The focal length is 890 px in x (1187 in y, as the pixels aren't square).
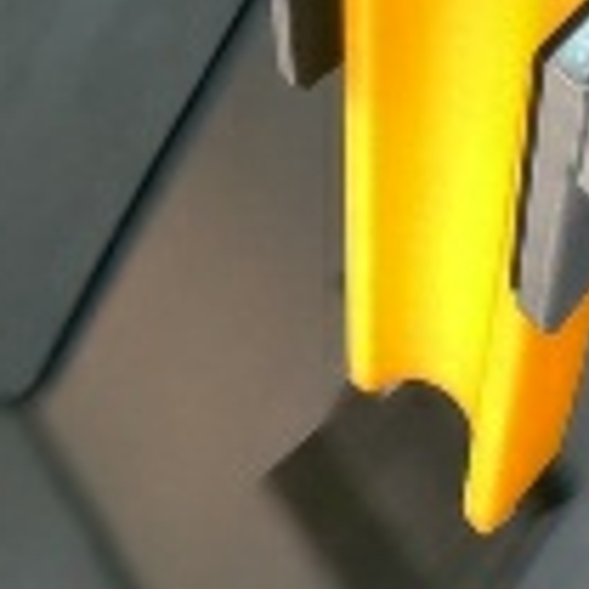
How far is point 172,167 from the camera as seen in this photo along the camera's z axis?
558 mm

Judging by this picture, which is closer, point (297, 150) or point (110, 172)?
point (297, 150)

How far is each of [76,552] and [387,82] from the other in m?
0.456

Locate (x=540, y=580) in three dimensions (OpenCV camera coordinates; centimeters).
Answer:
(12.2, 10.6, 42.4)

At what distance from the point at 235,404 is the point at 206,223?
84mm

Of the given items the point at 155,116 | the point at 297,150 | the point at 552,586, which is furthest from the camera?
the point at 155,116

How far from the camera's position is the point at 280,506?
461 mm

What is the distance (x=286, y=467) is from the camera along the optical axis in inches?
18.53

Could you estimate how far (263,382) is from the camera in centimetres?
51.5

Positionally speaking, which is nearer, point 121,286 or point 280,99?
point 280,99

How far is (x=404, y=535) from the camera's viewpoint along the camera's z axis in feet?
1.495

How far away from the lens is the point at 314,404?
0.497 m

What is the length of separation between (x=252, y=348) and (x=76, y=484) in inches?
5.77

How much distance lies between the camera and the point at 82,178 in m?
0.555

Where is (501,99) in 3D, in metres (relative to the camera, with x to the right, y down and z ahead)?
(0.036, -0.025, 0.150)

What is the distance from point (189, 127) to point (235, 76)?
1.51 inches

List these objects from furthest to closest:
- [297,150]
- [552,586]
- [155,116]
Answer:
[155,116] > [297,150] > [552,586]

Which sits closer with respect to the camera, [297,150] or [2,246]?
[297,150]

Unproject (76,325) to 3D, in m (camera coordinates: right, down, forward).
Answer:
(-0.139, 0.015, 0.590)

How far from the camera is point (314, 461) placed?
474 mm

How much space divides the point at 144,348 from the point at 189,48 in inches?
5.51

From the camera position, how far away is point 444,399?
0.449 meters

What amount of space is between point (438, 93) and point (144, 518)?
0.434 m
